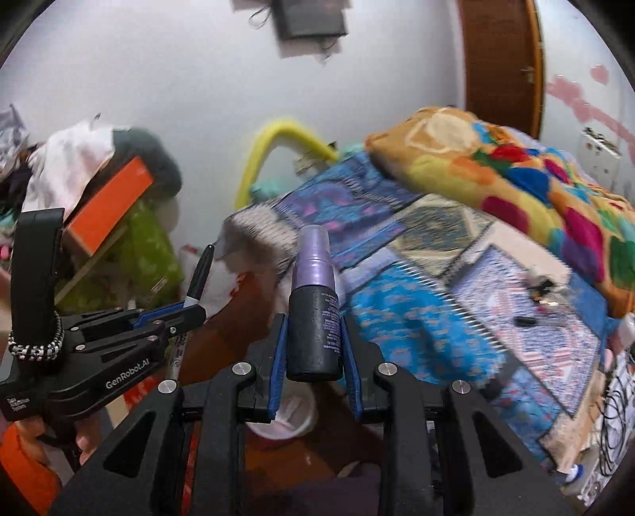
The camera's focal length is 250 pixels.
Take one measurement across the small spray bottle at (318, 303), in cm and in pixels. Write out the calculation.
True span ~ 2.5 cm
Opposite edges: (288, 304), (338, 303)
Span in pixels = sqrt((338 - 288)**2 + (304 - 303)**2) = 50 px
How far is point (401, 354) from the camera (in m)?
0.335
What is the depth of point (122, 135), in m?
0.487
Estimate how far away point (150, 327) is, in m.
0.132
